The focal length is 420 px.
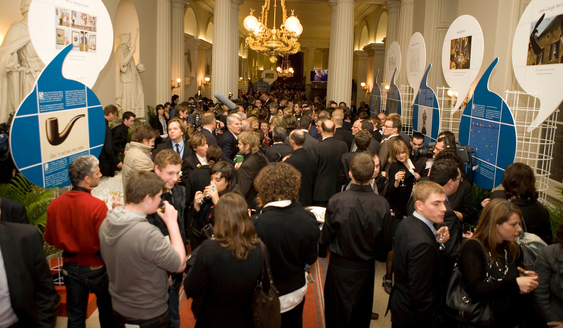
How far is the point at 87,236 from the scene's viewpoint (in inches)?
115

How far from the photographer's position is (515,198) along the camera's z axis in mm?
3439

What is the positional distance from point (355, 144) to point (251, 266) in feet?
10.9

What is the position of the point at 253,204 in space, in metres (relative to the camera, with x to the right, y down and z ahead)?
(-0.25, 0.36, 3.80)

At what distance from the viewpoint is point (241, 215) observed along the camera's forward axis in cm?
238

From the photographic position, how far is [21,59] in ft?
21.5

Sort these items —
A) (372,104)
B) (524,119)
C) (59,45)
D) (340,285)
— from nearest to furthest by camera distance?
1. (340,285)
2. (59,45)
3. (524,119)
4. (372,104)

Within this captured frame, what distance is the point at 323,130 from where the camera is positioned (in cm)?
574

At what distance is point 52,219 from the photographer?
2998 millimetres

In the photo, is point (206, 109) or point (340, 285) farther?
point (206, 109)

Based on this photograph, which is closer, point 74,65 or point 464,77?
point 74,65

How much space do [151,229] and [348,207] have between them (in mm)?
1487

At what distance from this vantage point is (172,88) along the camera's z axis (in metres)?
15.4

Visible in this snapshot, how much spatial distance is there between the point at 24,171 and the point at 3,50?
3.49 m

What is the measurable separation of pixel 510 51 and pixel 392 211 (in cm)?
372

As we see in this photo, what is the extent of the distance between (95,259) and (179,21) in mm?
12841

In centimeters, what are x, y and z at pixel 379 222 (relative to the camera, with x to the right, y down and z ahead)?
(74, 44, 318)

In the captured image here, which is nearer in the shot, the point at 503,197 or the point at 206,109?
the point at 503,197

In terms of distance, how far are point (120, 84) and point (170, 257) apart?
8688 mm

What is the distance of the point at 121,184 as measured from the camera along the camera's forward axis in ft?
24.2

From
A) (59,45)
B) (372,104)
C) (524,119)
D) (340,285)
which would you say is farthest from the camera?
(372,104)

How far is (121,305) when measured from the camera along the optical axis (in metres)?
2.59

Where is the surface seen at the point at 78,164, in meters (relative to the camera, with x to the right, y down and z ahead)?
(-1.44, 0.01, 3.00)
